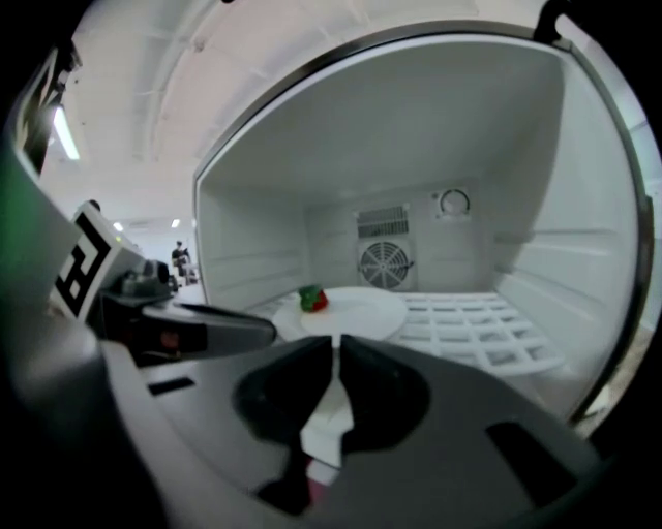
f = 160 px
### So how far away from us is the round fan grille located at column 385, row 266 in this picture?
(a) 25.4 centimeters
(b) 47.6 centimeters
a

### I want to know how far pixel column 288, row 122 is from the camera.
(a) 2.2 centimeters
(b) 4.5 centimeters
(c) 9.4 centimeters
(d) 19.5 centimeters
c

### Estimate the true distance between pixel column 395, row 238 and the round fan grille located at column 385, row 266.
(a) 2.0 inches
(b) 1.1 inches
a

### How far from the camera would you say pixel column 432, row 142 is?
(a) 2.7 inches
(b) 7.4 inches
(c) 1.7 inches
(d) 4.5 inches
d

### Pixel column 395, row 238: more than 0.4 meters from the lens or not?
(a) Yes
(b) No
b

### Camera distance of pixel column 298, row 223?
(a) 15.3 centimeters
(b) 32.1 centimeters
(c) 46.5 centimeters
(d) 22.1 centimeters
b

